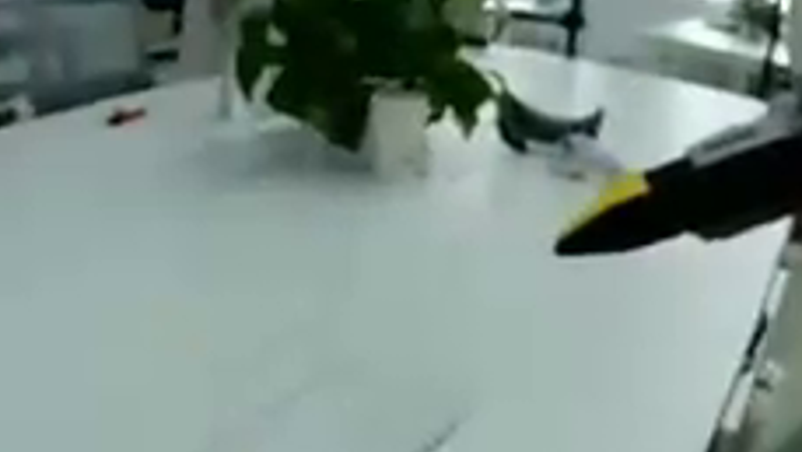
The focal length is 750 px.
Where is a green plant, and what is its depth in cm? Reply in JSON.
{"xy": [341, 29], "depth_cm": 87.4}
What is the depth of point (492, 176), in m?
1.004
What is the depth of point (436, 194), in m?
0.926
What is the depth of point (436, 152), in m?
1.080
